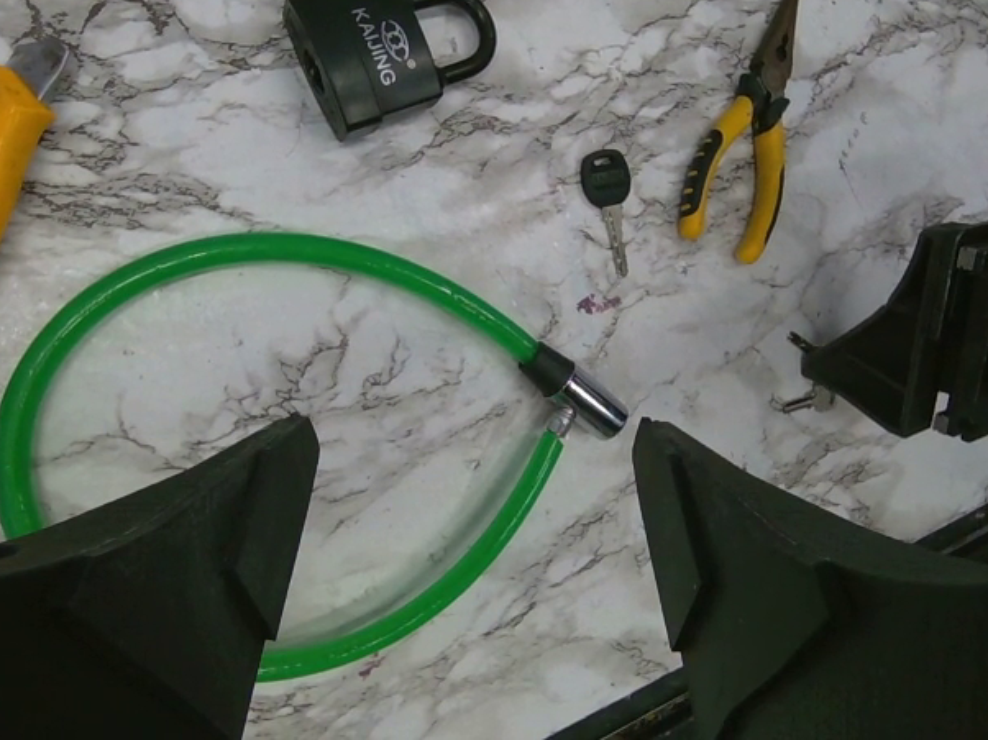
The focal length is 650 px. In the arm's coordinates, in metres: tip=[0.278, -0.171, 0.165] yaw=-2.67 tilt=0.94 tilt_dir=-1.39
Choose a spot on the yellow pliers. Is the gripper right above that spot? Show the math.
Yellow pliers: at (757, 107)
Spot straight below the gripper: (367, 400)
Offset right in the picture ≈ 0.206 m
Offset up in the picture ≈ 0.155 m
Picture right, in the arm's axes = (cos(yaw), sin(yaw)) = (cos(-2.67), sin(-2.67)) = (-0.891, -0.454)
Picture up, in the arm's axes = (-sin(yaw), cos(yaw)) = (0.454, -0.891)
Move = offset right × picture right + offset up × picture up = 0.206 × (-0.891, -0.454) + 0.155 × (0.454, -0.891) = (-0.113, -0.232) m
Goal = tip + move = (0.278, -0.171) + (-0.113, -0.232) = (0.165, -0.403) m
Length of the move = √((-0.113)² + (-0.232)²) = 0.258 m
Lined up (within 0.02 m)? 0.258 ≥ 0.02, so no
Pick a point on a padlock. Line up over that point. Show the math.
Padlock: at (356, 35)
Spot straight below the gripper: (367, 400)
Offset right in the picture ≈ -0.010 m
Offset up in the picture ≈ 0.149 m
Picture right, in the arm's axes = (cos(yaw), sin(yaw)) = (cos(-2.67), sin(-2.67)) = (-0.891, -0.454)
Picture up, in the arm's axes = (-sin(yaw), cos(yaw)) = (0.454, -0.891)
Move = offset right × picture right + offset up × picture up = -0.010 × (-0.891, -0.454) + 0.149 × (0.454, -0.891) = (0.077, -0.128) m
Goal = tip + move = (0.278, -0.171) + (0.077, -0.128) = (0.355, -0.299) m
Length of the move = √(0.077² + (-0.128)²) = 0.149 m
Lined up already (within 0.02 m)? 0.149 ≥ 0.02, so no
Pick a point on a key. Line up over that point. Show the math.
Key: at (604, 169)
Spot straight below the gripper: (367, 400)
Offset right in the picture ≈ 0.116 m
Offset up in the picture ≈ 0.114 m
Picture right, in the arm's axes = (cos(yaw), sin(yaw)) = (cos(-2.67), sin(-2.67)) = (-0.891, -0.454)
Picture up, in the arm's axes = (-sin(yaw), cos(yaw)) = (0.454, -0.891)
Move = offset right × picture right + offset up × picture up = 0.116 × (-0.891, -0.454) + 0.114 × (0.454, -0.891) = (-0.052, -0.154) m
Goal = tip + move = (0.278, -0.171) + (-0.052, -0.154) = (0.226, -0.325) m
Length of the move = √((-0.052)² + (-0.154)²) = 0.163 m
Lined up already (within 0.02 m)? 0.163 ≥ 0.02, so no
